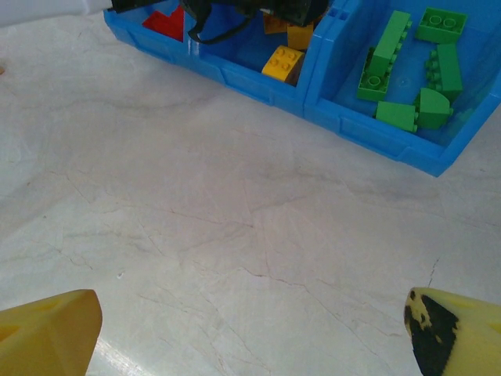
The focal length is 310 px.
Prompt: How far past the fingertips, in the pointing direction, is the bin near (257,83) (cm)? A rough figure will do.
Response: Approx. 29cm.

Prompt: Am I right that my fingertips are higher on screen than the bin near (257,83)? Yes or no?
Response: No.

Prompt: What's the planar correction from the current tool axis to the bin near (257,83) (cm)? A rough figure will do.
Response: Right: 1cm / up: 3cm.

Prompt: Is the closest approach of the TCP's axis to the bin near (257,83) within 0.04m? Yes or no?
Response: yes

